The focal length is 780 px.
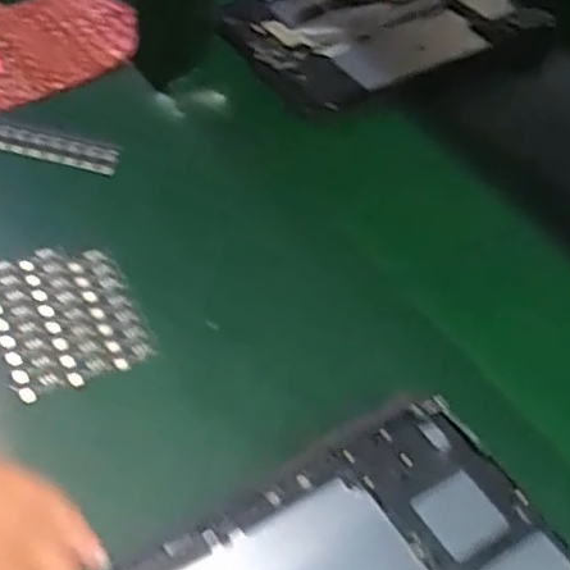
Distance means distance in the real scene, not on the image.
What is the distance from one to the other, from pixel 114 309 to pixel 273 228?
0.377ft

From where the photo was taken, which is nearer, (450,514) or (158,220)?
(450,514)

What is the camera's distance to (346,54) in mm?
582

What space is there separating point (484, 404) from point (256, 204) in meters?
0.180

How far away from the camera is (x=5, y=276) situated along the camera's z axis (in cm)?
42.0

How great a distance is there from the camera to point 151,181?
49.4 cm

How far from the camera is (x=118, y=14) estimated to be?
0.585 m

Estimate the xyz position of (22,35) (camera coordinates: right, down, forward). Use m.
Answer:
(-0.192, -0.182, 0.556)

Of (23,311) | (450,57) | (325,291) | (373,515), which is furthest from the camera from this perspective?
(450,57)

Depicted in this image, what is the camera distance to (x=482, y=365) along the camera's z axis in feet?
1.400

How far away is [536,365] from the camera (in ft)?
1.411

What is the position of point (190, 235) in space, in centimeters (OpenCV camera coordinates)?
(-5.8, -3.1, 47.4)

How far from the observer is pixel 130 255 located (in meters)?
0.467

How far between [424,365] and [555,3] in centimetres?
38.8

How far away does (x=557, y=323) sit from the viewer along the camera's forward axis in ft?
1.471

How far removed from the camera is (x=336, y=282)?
0.458 m

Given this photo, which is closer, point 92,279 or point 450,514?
point 450,514

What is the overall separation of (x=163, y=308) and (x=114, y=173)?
107 mm

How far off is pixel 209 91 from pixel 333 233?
138mm

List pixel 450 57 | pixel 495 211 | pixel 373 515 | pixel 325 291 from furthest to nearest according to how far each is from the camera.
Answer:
pixel 450 57, pixel 495 211, pixel 325 291, pixel 373 515

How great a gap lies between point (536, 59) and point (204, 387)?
0.385 meters

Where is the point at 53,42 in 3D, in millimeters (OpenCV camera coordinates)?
(-170, -177, 560)

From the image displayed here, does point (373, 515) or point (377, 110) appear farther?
point (377, 110)
